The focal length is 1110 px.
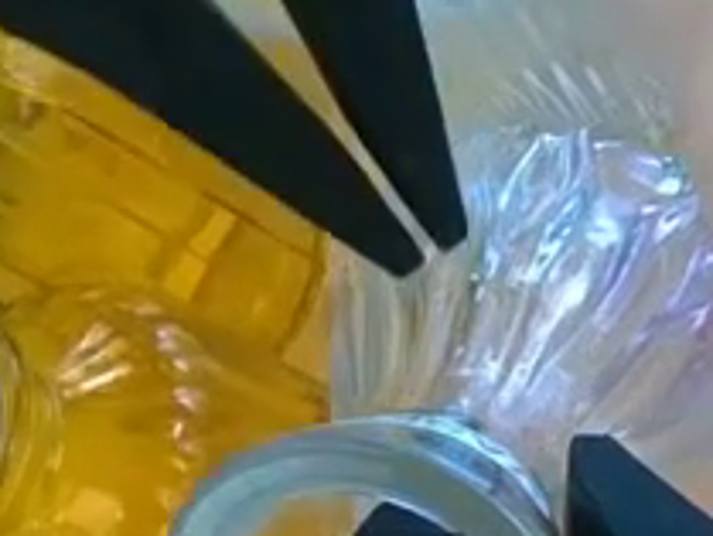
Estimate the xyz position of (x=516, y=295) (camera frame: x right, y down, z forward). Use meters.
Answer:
(0.019, 0.003, 0.127)

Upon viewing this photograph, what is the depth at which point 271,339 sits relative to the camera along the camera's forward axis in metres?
0.182

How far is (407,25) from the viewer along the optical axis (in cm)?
11.3

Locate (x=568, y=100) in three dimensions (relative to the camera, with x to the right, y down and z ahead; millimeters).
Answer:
(34, -27, 177)

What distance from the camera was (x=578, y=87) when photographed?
178 mm

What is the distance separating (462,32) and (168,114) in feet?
0.245

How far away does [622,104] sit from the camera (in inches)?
7.11

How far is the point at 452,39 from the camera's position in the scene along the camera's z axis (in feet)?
0.564

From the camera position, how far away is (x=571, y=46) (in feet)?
0.585

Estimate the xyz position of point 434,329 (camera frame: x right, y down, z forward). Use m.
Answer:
(0.009, 0.007, 0.126)

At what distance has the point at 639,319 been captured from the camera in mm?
129

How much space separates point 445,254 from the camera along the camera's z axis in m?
0.130

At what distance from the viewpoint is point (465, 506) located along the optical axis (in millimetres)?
88

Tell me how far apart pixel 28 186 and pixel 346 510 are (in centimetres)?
9.5

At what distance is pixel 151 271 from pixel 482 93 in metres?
0.059
